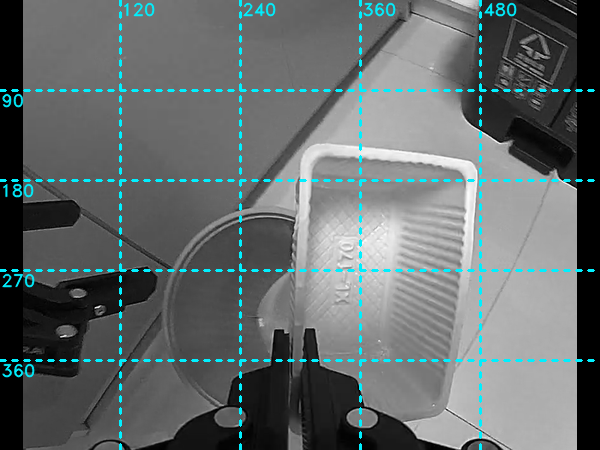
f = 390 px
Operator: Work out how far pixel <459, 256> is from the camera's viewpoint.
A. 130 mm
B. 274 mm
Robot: A.
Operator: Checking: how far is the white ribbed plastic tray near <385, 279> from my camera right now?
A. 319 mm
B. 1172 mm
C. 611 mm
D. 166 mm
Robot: D.
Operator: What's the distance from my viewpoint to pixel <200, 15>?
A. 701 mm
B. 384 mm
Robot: B.
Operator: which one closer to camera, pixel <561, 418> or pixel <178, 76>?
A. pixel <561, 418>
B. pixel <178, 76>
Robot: B.
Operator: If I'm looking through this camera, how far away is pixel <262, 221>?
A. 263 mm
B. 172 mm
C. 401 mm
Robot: C.
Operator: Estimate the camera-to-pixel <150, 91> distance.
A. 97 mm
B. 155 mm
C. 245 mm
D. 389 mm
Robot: D.
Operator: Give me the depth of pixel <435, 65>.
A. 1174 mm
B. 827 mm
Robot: B.
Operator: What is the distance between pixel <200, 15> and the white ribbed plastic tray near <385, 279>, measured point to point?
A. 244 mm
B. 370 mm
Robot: B.
